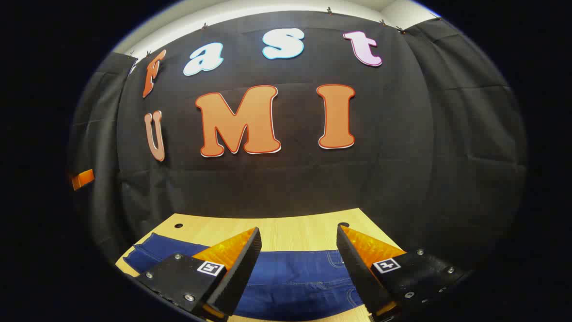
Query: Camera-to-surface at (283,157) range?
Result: 64.7 cm
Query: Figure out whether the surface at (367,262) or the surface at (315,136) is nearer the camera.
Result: the surface at (367,262)
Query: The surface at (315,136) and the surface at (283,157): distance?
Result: 16.8 cm
